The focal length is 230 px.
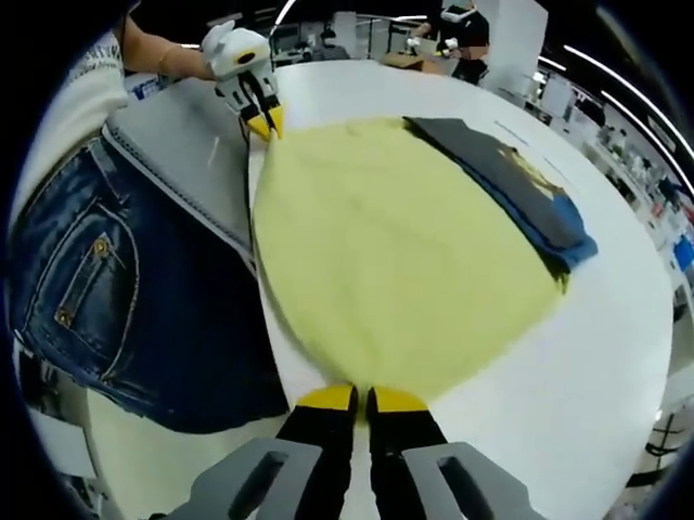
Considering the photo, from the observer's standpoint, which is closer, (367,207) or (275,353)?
(275,353)

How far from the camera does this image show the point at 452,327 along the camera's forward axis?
5.66 inches

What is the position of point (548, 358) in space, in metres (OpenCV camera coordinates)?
(0.150, 0.064, 0.128)

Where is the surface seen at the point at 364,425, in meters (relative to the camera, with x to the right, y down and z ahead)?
(0.003, 0.082, 0.108)

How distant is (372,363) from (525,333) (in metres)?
0.121

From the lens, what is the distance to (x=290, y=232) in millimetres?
180

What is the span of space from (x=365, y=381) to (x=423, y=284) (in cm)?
8.0

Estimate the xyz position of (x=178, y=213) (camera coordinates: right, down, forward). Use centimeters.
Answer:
(-14.2, -5.0, 13.5)

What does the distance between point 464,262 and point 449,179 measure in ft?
0.386

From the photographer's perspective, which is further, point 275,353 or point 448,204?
point 448,204

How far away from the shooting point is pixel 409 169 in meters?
0.236

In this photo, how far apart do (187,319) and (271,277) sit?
0.077m

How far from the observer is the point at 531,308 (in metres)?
0.151

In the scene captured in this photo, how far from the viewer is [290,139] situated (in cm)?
27.0

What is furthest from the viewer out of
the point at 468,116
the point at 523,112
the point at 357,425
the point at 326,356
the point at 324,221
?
the point at 523,112

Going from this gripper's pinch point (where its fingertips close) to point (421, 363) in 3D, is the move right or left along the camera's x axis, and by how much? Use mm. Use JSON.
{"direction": "right", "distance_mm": 27}

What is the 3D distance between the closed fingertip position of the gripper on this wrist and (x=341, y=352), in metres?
0.024

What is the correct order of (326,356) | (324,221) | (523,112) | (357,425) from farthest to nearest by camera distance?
(523,112), (324,221), (326,356), (357,425)

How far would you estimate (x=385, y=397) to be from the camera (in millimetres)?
96

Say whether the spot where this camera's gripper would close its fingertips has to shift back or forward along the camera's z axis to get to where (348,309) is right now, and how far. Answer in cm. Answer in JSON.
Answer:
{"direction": "forward", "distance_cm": 2.0}

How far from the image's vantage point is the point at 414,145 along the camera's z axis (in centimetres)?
27.0

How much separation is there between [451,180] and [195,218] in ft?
0.855

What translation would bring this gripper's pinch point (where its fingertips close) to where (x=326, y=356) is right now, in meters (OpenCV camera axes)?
(-0.030, -0.008, 0.003)

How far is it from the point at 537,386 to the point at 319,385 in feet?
0.514

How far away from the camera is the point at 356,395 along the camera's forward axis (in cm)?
10.5

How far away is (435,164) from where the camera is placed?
24.7cm
